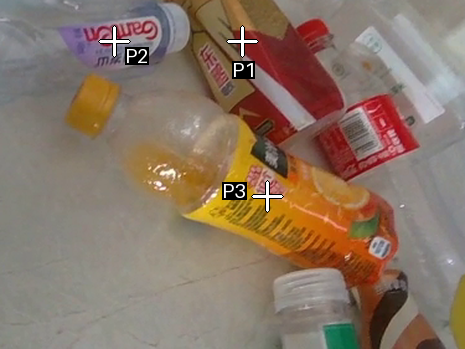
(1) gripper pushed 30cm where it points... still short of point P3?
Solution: no
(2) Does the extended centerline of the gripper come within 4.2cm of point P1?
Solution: yes
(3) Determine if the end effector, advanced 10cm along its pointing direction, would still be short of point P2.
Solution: yes
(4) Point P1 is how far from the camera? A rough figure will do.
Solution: 31cm
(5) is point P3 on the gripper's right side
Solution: yes
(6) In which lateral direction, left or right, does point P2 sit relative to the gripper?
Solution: left
